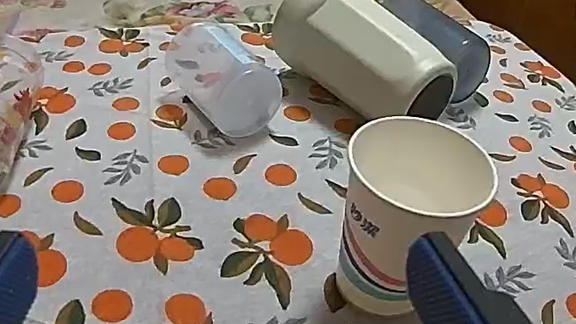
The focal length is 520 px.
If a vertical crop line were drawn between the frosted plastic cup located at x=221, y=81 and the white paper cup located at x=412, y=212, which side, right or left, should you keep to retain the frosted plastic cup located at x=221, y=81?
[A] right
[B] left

[B] left

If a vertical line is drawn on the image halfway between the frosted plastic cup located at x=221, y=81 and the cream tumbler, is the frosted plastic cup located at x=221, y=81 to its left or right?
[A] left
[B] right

[A] left

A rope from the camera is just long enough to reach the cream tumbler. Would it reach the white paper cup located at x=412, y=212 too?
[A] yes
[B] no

[A] yes

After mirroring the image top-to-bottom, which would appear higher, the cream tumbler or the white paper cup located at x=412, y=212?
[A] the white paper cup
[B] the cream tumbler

[A] the white paper cup

